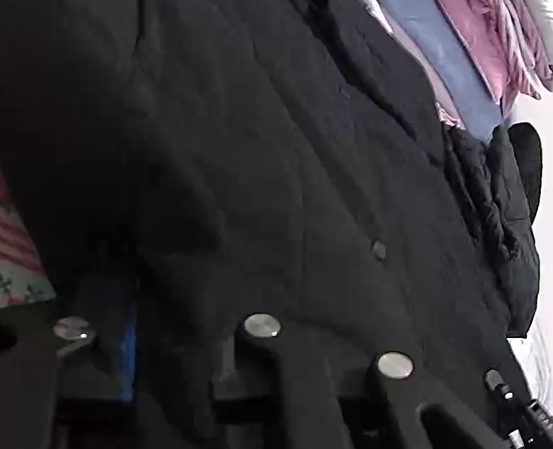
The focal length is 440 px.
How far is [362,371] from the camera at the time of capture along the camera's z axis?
0.087 metres

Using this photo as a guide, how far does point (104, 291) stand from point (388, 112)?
1.423 feet

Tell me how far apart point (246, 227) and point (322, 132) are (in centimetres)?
15.0

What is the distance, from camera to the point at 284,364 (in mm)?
81

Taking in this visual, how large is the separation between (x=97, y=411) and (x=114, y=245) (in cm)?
6.4

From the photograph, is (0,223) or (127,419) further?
(0,223)

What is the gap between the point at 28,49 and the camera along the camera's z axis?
123 mm

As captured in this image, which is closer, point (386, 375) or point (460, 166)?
point (386, 375)

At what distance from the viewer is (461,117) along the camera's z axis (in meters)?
1.017

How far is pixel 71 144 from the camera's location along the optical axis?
0.405ft

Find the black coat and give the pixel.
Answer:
(218, 85)

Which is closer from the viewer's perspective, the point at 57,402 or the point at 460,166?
the point at 57,402

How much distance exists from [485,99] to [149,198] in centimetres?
106.4

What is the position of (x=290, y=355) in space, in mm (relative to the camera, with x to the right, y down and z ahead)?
(4, 26, 84)

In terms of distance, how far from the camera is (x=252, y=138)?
0.185m

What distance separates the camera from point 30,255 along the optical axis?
12.9 centimetres

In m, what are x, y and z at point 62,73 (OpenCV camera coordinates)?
(-0.068, -0.048, 0.123)

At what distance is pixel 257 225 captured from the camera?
0.176 metres
